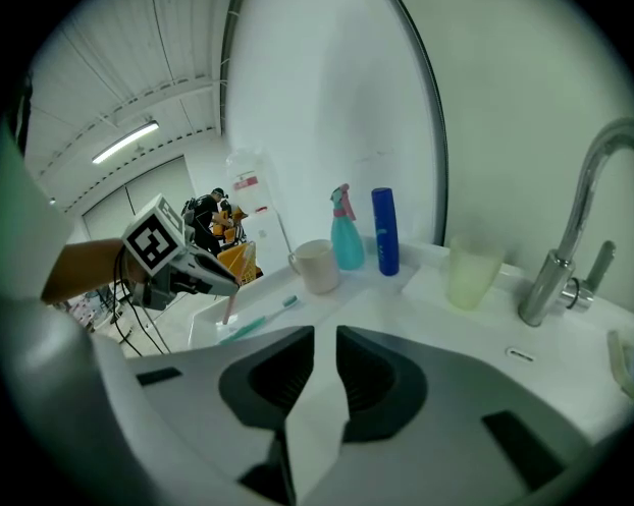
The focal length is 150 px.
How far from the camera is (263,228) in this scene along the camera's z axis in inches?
45.03

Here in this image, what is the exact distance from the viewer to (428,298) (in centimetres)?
21.6

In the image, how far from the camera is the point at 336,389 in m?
0.155

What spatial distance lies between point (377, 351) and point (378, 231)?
0.245 m

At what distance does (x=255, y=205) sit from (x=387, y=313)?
3.897 feet

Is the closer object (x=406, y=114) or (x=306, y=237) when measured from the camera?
(x=406, y=114)

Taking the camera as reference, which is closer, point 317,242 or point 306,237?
point 317,242

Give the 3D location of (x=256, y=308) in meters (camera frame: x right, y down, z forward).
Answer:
(-0.135, 0.125, 0.321)

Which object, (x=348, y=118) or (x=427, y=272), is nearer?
(x=427, y=272)

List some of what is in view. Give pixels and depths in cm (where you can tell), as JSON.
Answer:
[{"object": "teal spray bottle", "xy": [347, 234], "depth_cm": 34.4}, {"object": "faucet", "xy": [575, 228]}, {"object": "teal toothbrush", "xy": [256, 322], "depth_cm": 28.1}, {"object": "white mug", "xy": [317, 267], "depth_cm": 28.9}, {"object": "pale green tumbler", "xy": [472, 277]}]

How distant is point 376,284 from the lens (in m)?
0.303

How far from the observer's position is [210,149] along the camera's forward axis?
2.823 metres

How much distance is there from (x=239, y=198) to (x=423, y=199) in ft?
3.872

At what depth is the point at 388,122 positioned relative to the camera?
0.231 metres

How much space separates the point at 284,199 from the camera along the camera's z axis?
909 millimetres

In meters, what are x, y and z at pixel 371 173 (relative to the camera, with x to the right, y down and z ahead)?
(0.129, -0.190, 0.329)

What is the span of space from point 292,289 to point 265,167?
102.2 cm

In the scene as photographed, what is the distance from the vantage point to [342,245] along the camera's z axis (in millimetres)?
352
